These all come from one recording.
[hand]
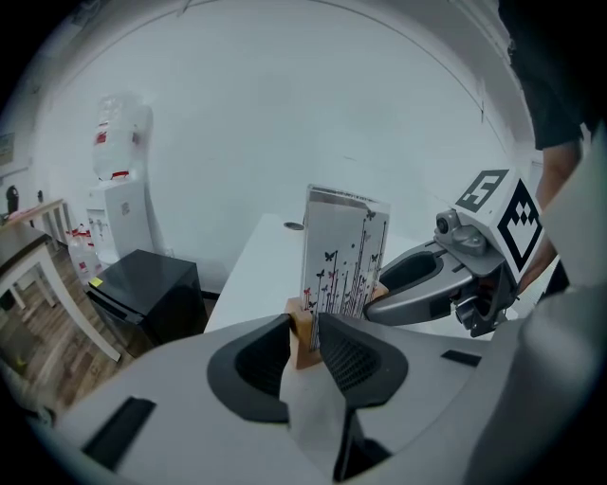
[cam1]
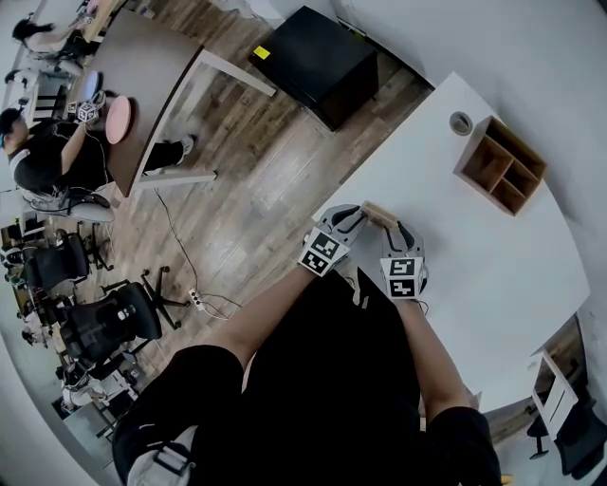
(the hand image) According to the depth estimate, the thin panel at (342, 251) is 10.8 centimeters from the camera.
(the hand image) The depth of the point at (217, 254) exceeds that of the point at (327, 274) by 70.1 centimeters.
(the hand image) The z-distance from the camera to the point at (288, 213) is 74.7 centimeters.
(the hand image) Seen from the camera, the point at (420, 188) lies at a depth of 75.7 centimeters.
